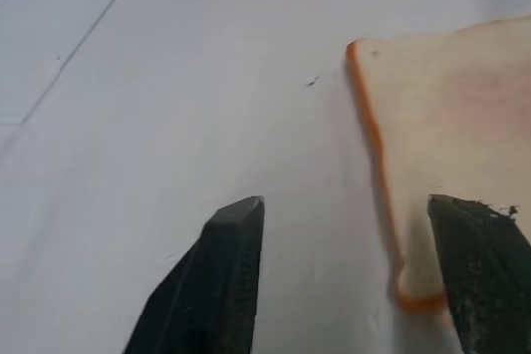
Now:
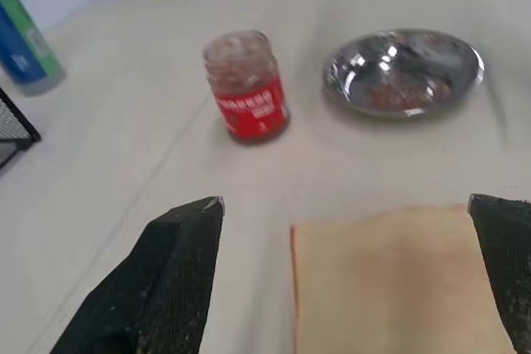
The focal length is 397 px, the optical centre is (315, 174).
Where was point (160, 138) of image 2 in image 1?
out of view
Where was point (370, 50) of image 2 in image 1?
out of view
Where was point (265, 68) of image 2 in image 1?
out of view
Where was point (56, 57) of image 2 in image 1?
out of view
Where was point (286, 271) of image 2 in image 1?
[351, 107]
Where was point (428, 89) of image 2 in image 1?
out of view
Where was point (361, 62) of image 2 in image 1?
out of view
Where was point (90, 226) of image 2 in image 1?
[27, 62]
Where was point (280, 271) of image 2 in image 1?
[342, 107]
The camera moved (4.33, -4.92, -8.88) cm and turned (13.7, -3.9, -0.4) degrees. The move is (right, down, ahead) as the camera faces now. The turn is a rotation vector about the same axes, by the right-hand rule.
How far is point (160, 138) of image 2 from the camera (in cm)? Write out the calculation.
Match in image 1: out of view, so can't triangulate
Depth by eye ≈ 38.2 cm
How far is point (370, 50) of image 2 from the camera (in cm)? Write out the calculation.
Match in image 1: out of view, so can't triangulate
Depth by eye ≈ 41.1 cm
